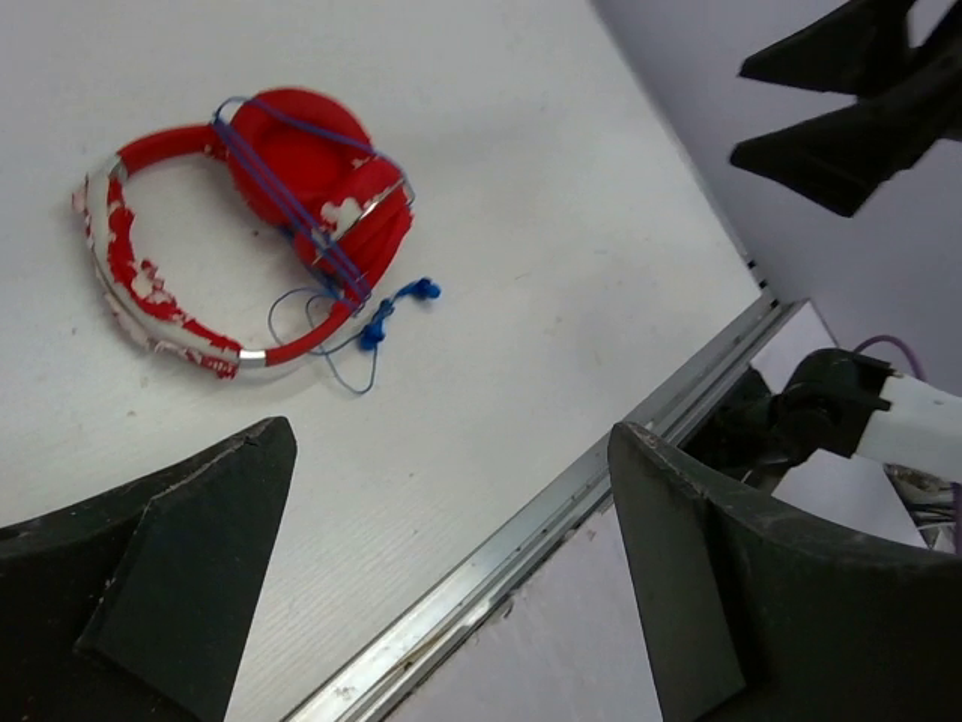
how far the headphones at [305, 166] from gripper fingers Answer: 10.9 inches
